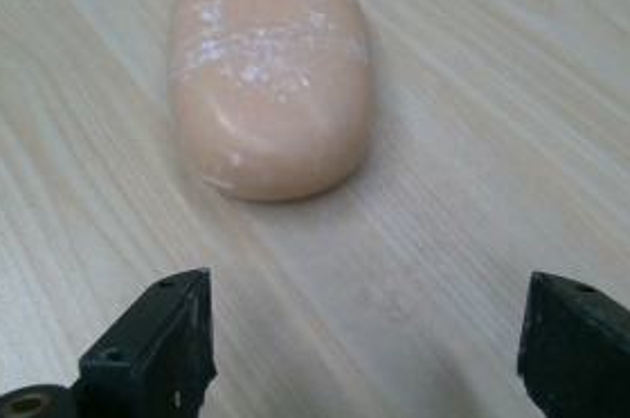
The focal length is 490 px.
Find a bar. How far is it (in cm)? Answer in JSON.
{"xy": [273, 91], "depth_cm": 12.5}
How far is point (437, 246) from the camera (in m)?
0.140
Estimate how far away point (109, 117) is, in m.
0.155
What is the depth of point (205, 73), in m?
0.128
